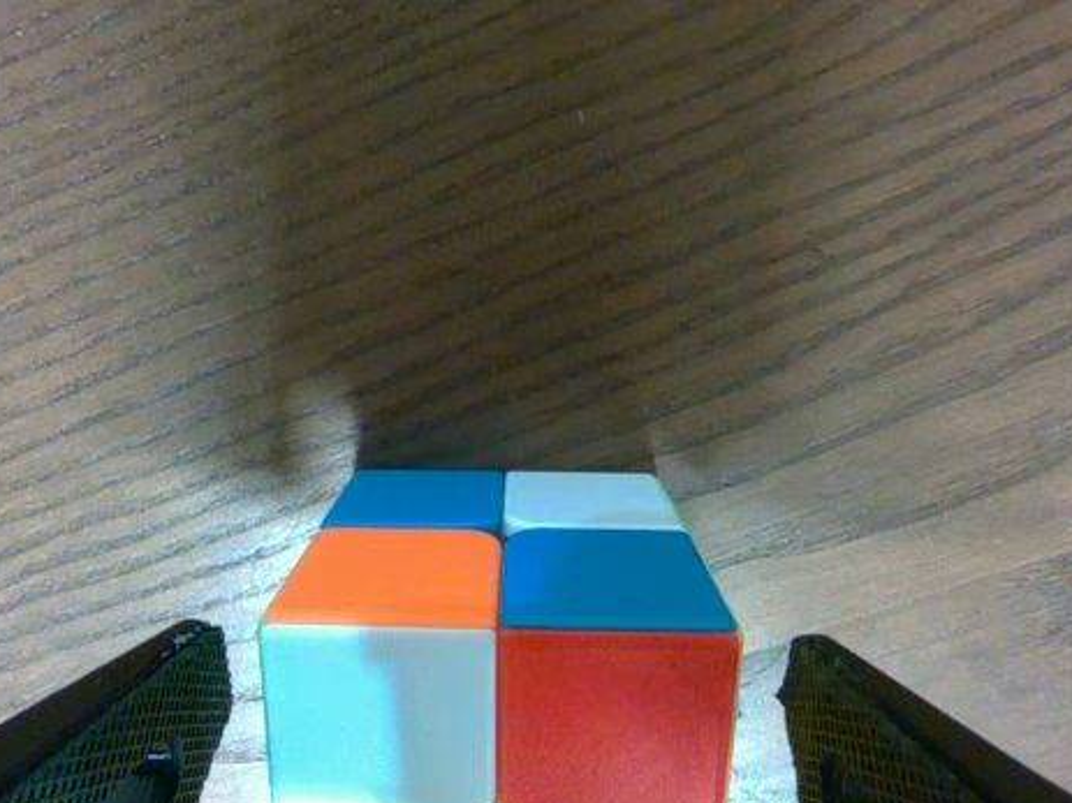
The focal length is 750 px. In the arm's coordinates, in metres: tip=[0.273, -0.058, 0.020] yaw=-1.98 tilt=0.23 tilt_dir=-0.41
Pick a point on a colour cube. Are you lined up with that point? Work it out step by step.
Colour cube: pixel (498, 632)
Going straight down, the gripper lands at: (498, 689)
Error right in the image ≈ 0.000 m
Error up in the image ≈ 0.016 m
Image right, in the arm's axes = (cos(yaw), sin(yaw)) = (cos(-1.98), sin(-1.98)) = (-0.398, -0.917)
Image up, in the arm's axes = (-sin(yaw), cos(yaw)) = (0.917, -0.398)
Move = error right * image right + error up * image up = 0.000 * (-0.398, -0.917) + 0.016 * (0.917, -0.398) = (0.015, -0.006) m
Goal = tip + move = (0.273, -0.058) + (0.015, -0.006) = (0.288, -0.064) m
Distance to move = sqrt(0.015^2 + (-0.006)^2) = 0.016 m
Lined up (within 0.02 m)? 0.016 < 0.02, so yes
